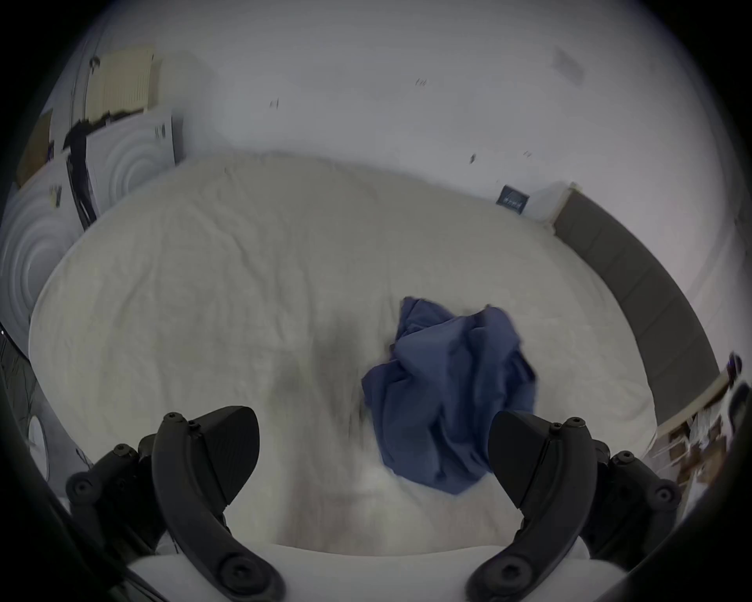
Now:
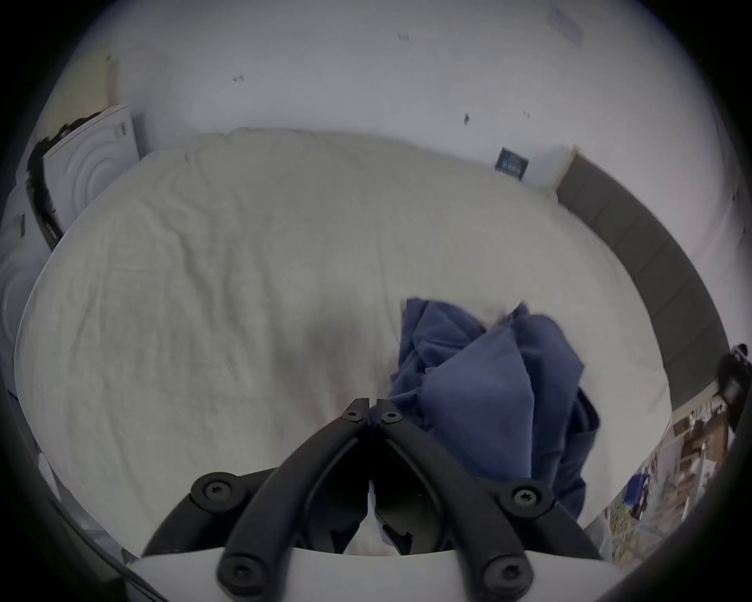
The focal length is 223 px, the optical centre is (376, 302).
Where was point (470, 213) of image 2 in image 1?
[464, 242]
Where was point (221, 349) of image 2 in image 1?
[270, 317]
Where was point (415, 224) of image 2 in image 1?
[417, 248]
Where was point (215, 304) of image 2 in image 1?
[266, 288]
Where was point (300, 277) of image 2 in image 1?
[330, 277]
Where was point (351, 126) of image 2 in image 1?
[370, 159]
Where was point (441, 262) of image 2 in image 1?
[434, 277]
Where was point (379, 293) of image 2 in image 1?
[385, 293]
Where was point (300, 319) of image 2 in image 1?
[329, 304]
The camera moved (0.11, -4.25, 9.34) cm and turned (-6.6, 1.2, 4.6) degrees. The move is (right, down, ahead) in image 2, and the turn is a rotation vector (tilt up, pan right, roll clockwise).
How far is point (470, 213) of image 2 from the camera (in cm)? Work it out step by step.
Match in image 1: (464, 242)
Lens distortion: too large to triangulate
Estimated depth ≈ 41.2 cm
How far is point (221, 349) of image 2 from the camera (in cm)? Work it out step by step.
Match in image 1: (270, 317)
Lens distortion: too large to triangulate
Estimated depth ≈ 16.7 cm
